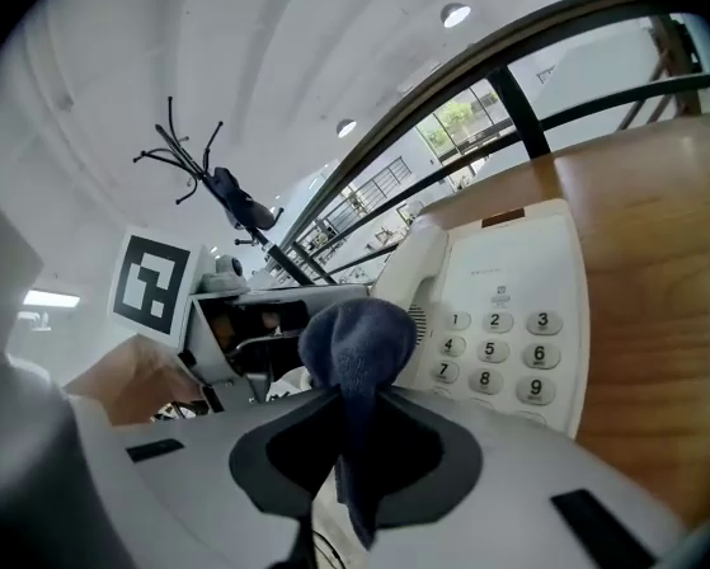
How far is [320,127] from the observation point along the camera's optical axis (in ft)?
15.640

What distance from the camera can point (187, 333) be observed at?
91 millimetres

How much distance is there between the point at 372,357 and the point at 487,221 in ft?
0.524

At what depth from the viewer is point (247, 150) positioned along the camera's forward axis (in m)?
3.800

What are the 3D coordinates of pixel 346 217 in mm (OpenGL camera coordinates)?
(-287, 2143, -5972)

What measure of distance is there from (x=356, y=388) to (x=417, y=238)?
0.501 feet

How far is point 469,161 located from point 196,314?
66.1cm

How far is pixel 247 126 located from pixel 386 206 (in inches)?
196.84

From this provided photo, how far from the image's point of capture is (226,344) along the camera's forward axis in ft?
0.363

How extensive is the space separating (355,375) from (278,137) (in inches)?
236.60

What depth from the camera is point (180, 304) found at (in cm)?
8.5

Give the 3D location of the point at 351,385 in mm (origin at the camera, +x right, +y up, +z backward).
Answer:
(-2, -53, -94)

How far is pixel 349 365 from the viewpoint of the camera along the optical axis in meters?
0.098

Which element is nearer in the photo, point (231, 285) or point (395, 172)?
point (231, 285)

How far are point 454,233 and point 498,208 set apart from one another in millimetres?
208

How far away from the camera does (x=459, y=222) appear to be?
1.177 ft

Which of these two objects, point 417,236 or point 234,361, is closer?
point 234,361

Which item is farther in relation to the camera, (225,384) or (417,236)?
(417,236)

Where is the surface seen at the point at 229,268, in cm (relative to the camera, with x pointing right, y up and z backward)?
(-10.9, 1.4, -14.9)

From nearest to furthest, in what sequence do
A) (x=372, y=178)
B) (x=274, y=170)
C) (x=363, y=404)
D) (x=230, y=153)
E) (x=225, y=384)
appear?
(x=363, y=404), (x=225, y=384), (x=230, y=153), (x=274, y=170), (x=372, y=178)

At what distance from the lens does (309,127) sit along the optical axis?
15.010ft

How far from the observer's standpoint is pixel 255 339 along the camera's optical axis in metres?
0.124

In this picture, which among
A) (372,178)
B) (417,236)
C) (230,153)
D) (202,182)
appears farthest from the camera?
(372,178)
